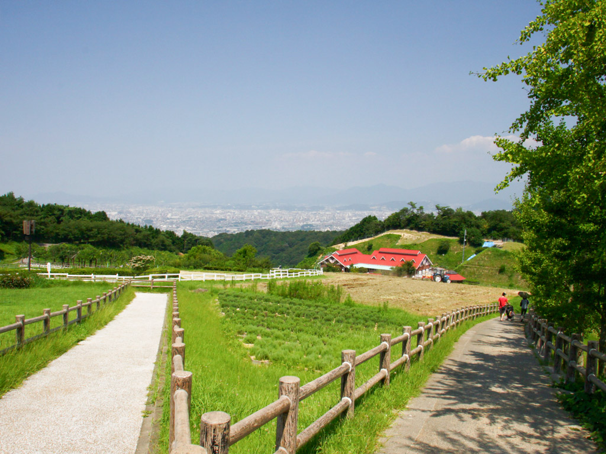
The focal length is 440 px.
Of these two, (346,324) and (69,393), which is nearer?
(69,393)

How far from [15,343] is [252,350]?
5277 millimetres

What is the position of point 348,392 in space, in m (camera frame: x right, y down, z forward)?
(0.58, 2.14, 5.63)

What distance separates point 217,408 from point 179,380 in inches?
85.9

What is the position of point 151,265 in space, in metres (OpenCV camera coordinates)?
(-20.41, 5.13, 58.84)

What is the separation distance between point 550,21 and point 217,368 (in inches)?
393

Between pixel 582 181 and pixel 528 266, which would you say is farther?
pixel 528 266

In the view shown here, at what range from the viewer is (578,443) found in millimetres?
5418

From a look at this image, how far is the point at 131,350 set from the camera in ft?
34.3

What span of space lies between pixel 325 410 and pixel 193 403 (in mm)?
1732

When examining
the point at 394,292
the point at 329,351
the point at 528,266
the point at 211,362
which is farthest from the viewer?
the point at 394,292

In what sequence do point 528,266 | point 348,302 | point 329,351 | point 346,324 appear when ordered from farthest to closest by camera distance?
point 348,302, point 528,266, point 346,324, point 329,351

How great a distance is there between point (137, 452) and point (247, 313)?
47.4 ft

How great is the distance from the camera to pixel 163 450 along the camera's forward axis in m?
4.68

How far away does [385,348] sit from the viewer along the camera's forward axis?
7.12 metres

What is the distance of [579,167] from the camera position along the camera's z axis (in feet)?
23.7

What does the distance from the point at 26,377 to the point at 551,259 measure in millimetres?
13585

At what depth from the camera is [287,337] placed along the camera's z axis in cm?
1370

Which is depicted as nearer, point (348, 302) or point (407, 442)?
point (407, 442)

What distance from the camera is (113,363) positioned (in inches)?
355

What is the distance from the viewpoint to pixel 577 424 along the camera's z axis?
6.15 meters

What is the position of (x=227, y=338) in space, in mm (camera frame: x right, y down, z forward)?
(-2233, 3302, 12953)

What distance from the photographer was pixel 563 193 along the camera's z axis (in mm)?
8219
